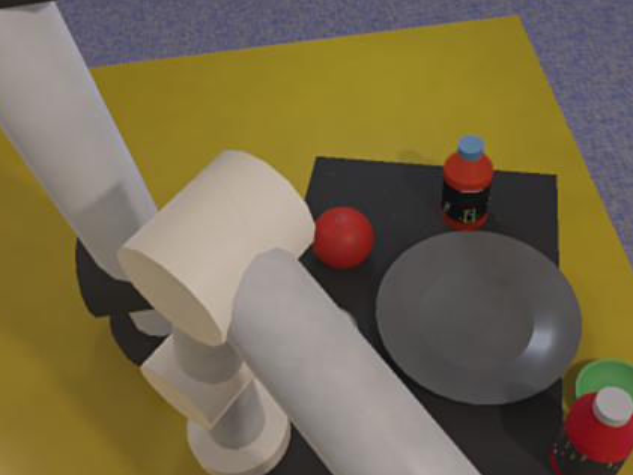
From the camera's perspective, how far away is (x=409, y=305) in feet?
2.674

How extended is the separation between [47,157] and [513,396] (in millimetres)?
505

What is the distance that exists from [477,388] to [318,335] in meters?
0.417

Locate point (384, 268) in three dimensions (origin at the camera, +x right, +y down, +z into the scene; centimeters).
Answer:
(8.4, 3.8, 86.0)

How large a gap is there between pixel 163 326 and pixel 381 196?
13.27 inches

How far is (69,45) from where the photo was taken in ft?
1.591

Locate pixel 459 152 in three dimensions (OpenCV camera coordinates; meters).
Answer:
(0.166, -0.099, 0.806)

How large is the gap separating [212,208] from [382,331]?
438mm

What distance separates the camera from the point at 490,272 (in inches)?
32.92

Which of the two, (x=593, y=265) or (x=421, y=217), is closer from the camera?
(x=593, y=265)

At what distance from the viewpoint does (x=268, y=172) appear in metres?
0.399

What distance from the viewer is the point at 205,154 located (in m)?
1.016

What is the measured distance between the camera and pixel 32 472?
74.7 cm

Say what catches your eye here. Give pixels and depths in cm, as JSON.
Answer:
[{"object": "plate", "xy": [478, 317], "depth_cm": 80.1}, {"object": "bottle", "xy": [466, 185], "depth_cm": 81.7}]

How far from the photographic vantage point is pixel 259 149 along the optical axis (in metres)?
1.011

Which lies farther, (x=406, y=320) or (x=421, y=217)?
(x=421, y=217)

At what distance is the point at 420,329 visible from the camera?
0.798 m
